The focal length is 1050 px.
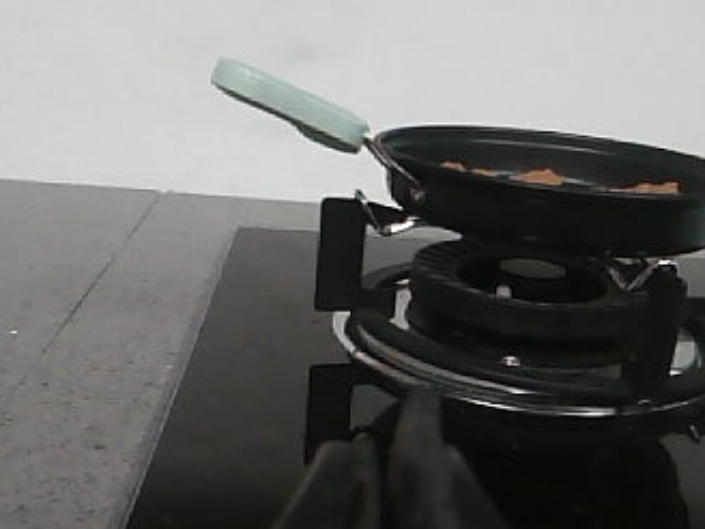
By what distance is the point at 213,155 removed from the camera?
0.742 meters

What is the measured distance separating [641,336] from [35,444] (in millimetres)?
226

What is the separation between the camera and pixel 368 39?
71.8cm

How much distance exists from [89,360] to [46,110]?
0.336m

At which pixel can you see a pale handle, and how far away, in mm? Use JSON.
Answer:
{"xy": [291, 102], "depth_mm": 399}

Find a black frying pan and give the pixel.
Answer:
(581,188)

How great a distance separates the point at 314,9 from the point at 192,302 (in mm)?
271

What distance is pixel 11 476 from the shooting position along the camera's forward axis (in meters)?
0.345

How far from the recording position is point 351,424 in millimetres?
390

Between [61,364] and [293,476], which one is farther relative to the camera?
[61,364]

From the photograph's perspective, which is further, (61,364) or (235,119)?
(235,119)

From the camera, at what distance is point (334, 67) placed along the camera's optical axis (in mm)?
724

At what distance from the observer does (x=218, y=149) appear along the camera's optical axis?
29.16 inches

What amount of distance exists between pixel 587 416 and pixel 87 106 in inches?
18.01

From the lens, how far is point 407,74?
0.726 m

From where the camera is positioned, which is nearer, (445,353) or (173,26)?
(445,353)

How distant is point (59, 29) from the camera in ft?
2.336

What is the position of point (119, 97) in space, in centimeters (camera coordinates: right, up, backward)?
(-15.8, 11.3, -72.7)

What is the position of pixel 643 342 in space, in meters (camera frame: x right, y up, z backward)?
(0.112, -0.030, -0.400)
